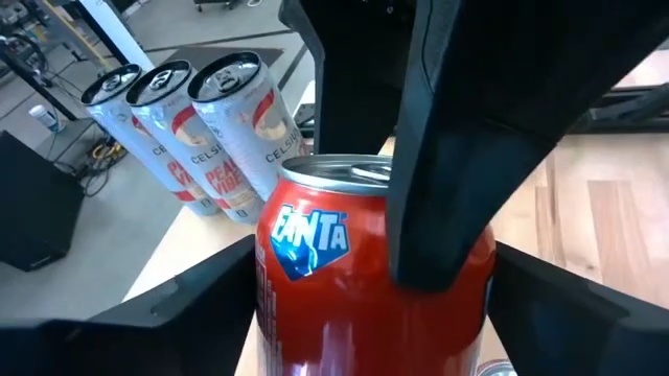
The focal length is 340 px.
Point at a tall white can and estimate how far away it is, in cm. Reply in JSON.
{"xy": [233, 90], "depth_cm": 21.0}
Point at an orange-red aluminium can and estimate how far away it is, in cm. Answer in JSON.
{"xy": [347, 324], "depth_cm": 7.0}
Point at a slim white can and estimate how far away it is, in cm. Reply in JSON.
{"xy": [102, 99], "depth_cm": 25.8}
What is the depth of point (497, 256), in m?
0.090
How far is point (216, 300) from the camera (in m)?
0.073
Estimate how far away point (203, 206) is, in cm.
35.3
